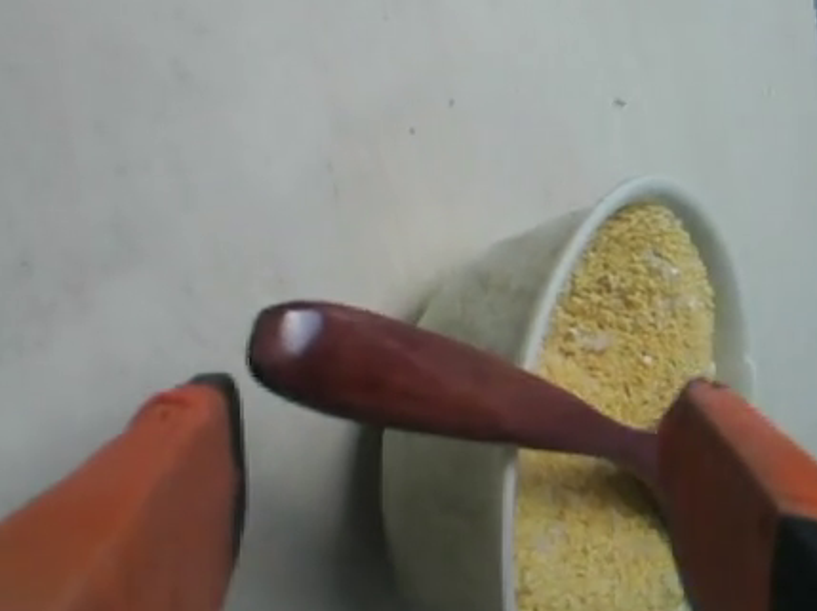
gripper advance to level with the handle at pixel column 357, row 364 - 6 mm
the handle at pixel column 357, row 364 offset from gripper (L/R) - 14 mm to the left
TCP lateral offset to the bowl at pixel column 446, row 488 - 3 mm to the left
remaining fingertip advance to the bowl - 40 mm
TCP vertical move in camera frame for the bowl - Down
